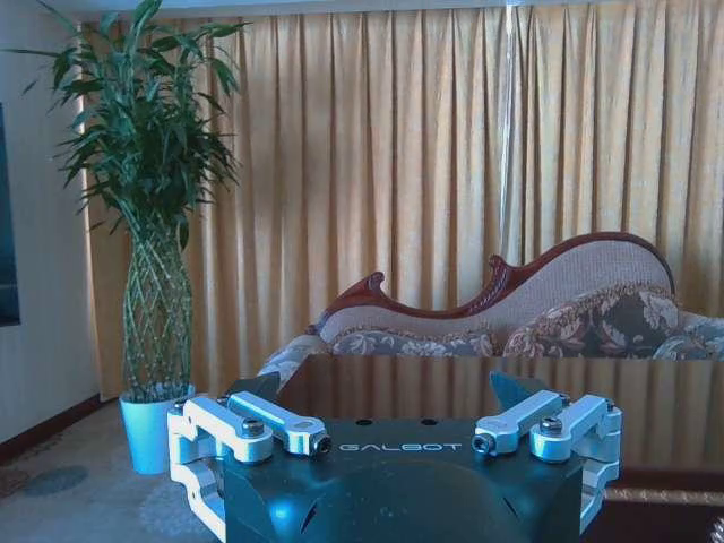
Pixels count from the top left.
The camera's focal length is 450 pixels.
the spot at pixel x=74, y=94 further than 1 m from cam
Yes or no?
Answer:
Yes.
the sofa at x=543, y=318 further than 4.7 m from cam
Yes or no?
Answer:
No.
the spot at pixel x=60, y=74 further than 1 m from cam
Yes or no?
Answer:
Yes.
the spot at pixel x=346, y=71 further than 6 m from cam
Yes or no?
Answer:
No.
the spot at pixel x=455, y=111 further than 4 m from cam
Yes or no?
Answer:
No.
the spot at pixel x=162, y=433 further than 3 m from cam
Yes or no?
Answer:
No.
From the camera's point of view, is the spot at pixel x=604, y=66 more than 1.9 m away? Yes or no?
Answer:
Yes.
is the spot at pixel x=380, y=212 further away than 1 m from cam
Yes or no?
Answer:
Yes.
